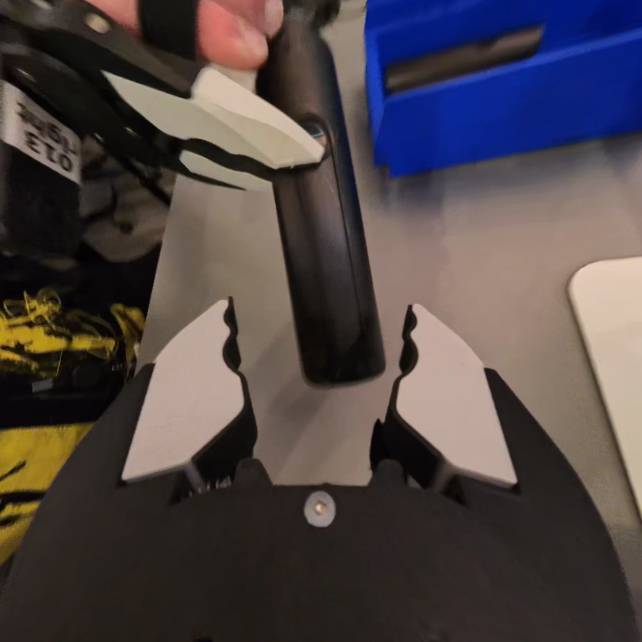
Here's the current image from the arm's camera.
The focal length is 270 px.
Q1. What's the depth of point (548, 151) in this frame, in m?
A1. 0.290 m

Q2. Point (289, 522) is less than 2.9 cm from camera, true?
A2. no

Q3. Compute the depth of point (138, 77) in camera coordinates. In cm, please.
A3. 10.5 cm

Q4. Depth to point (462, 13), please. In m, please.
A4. 0.324 m

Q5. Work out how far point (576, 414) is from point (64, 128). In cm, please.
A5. 40.0 cm

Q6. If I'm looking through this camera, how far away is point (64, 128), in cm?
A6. 15.2 cm

